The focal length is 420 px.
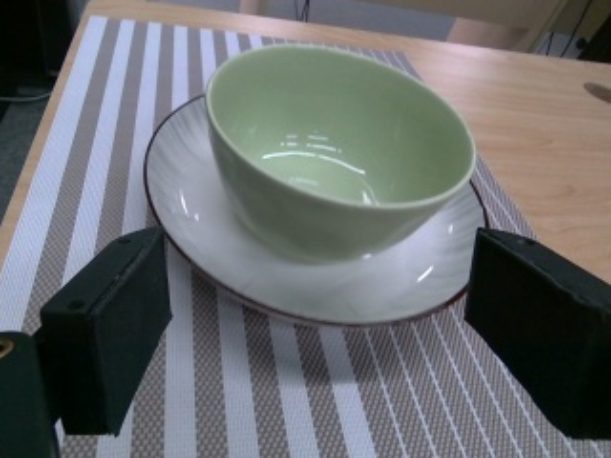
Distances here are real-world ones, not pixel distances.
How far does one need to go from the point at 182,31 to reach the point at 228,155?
263mm

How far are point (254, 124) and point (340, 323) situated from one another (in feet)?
0.40

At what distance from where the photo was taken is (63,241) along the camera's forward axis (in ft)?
0.63

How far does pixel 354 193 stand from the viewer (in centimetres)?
24.7

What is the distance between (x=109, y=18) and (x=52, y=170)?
7.91 inches

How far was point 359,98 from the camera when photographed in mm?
236

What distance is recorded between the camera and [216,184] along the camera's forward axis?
0.23 m

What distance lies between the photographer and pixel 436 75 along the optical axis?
41.5 cm

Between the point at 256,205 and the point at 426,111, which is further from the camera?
the point at 426,111

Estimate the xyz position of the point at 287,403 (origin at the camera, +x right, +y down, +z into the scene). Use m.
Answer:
(-0.007, 0.070, 0.166)

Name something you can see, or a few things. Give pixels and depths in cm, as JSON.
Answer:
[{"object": "plated bowl", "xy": [337, 145], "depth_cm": 25.5}]

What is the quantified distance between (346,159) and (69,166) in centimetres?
16.0

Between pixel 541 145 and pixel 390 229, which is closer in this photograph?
pixel 390 229

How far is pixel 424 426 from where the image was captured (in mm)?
173

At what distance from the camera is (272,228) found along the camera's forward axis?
17.6 centimetres

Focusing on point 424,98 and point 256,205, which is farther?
point 424,98

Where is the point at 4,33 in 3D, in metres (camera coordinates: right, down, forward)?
(-0.880, -0.573, 1.156)

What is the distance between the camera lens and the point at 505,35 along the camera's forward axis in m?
1.91
